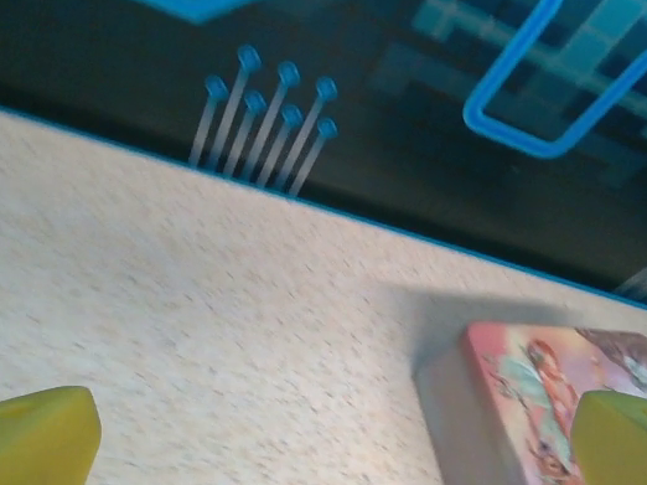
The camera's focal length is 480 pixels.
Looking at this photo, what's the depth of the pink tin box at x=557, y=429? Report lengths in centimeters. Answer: About 35.0 centimeters.
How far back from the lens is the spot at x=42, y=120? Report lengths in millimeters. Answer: I'd say 452 millimeters.
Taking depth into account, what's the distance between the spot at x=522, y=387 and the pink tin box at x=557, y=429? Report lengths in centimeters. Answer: Roughly 3.6 centimeters in a straight line.
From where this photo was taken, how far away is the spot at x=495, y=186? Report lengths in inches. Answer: Around 21.3 inches.
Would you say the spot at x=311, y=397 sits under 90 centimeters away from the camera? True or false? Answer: true
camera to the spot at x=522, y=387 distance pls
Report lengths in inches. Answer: Somewhere near 14.3 inches.
